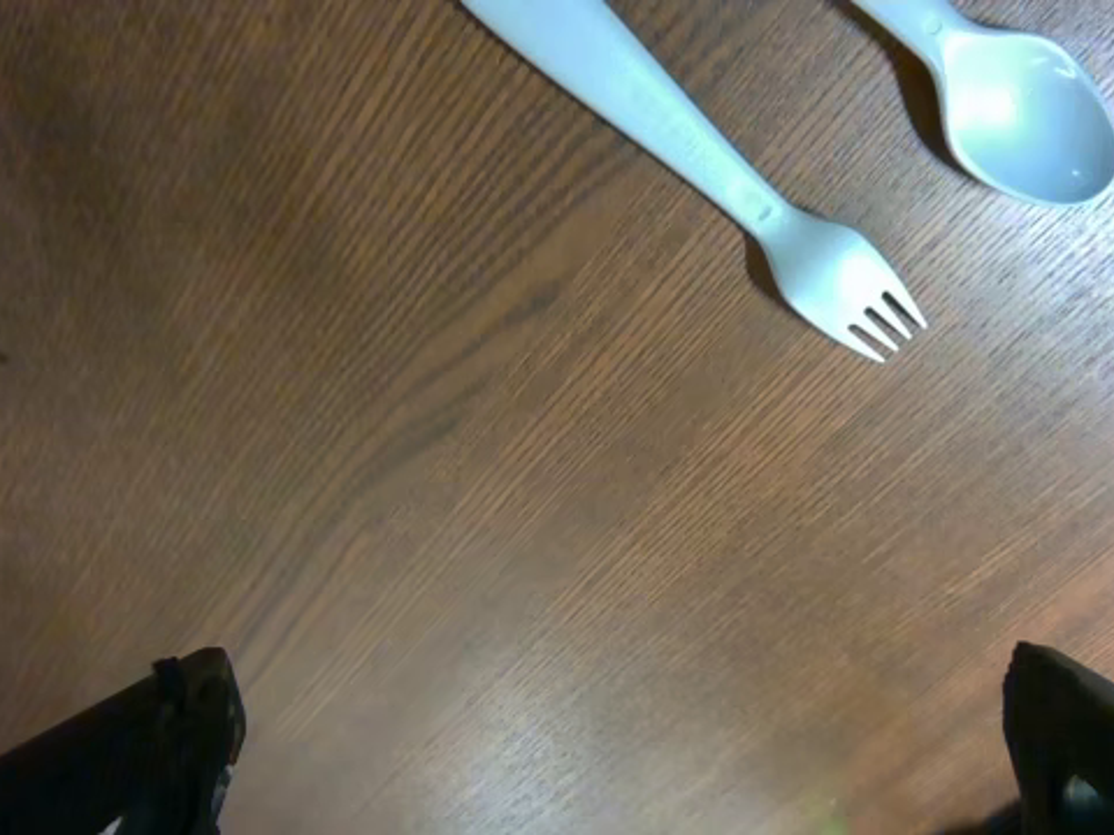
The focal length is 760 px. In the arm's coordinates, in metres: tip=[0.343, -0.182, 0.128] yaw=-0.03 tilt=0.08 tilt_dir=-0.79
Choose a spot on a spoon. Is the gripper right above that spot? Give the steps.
Spoon: at (1031, 131)
Going straight down, the gripper lands at: (579, 315)
Error right in the picture ≈ 0.113 m
Error up in the picture ≈ 0.052 m
Picture right, in the arm's axes = (cos(yaw), sin(yaw)) = (cos(-0.03), sin(-0.03)) = (1.000, -0.030)
Picture up, in the arm's axes = (-sin(yaw), cos(yaw)) = (0.030, 1.000)
Move = error right * picture right + error up * picture up = 0.113 * (1.000, -0.030) + 0.052 * (0.030, 1.000) = (0.115, 0.049) m
New position = tip + move = (0.343, -0.182) + (0.115, 0.049) = (0.458, -0.133) m
Length of the move = sqrt(0.115^2 + 0.049^2) = 0.125 m
Lined up (within 0.02 m)? 0.125 >= 0.02, so no
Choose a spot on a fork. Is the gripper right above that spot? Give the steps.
Fork: at (838, 286)
Going straight down, the gripper lands at: (579, 315)
Error right in the picture ≈ 0.071 m
Error up in the picture ≈ 0.012 m
Picture right, in the arm's axes = (cos(yaw), sin(yaw)) = (cos(-0.03), sin(-0.03)) = (1.000, -0.030)
Picture up, in the arm's axes = (-sin(yaw), cos(yaw)) = (0.030, 1.000)
Move = error right * picture right + error up * picture up = 0.071 * (1.000, -0.030) + 0.012 * (0.030, 1.000) = (0.071, 0.010) m
New position = tip + move = (0.343, -0.182) + (0.071, 0.010) = (0.414, -0.172) m
Length of the move = sqrt(0.071^2 + 0.010^2) = 0.072 m
Lined up (within 0.02 m)? 0.072 >= 0.02, so no
